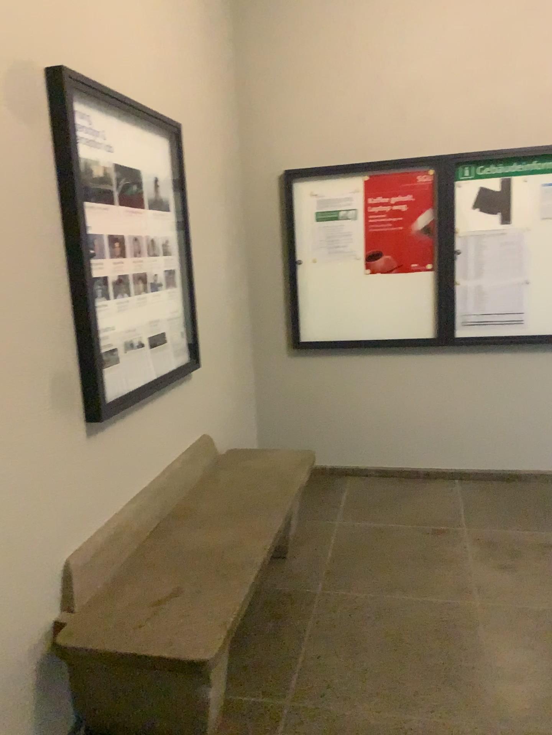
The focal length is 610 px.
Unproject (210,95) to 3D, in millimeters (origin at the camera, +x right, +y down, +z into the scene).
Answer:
(-345, -1408, 3234)

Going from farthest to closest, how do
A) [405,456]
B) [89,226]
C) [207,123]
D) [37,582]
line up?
[405,456] > [207,123] > [89,226] > [37,582]

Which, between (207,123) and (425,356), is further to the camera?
(425,356)

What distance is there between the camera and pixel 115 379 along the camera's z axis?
2.21 meters

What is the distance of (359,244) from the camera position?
3797 millimetres

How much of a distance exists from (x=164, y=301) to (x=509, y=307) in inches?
84.4

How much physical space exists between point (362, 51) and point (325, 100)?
1.12ft

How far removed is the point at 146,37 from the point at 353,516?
8.48ft

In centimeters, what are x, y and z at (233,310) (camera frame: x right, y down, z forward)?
(-26, -30, 372)

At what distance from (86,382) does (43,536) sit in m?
0.50

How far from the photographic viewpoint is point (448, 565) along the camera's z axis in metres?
2.86

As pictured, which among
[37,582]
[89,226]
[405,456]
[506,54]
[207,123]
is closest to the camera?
[37,582]

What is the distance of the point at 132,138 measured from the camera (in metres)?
2.35

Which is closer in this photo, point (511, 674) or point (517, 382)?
point (511, 674)

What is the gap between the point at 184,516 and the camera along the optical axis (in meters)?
2.49

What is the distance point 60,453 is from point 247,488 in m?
1.08

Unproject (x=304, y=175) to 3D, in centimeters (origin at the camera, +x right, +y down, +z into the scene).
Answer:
(19, -115, 380)

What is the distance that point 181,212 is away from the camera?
110 inches

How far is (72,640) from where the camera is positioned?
5.82 feet

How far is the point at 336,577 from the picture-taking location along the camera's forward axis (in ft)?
9.21

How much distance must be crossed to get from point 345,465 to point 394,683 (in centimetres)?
201

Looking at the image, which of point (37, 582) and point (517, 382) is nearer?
point (37, 582)

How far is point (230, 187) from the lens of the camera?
3.64 m
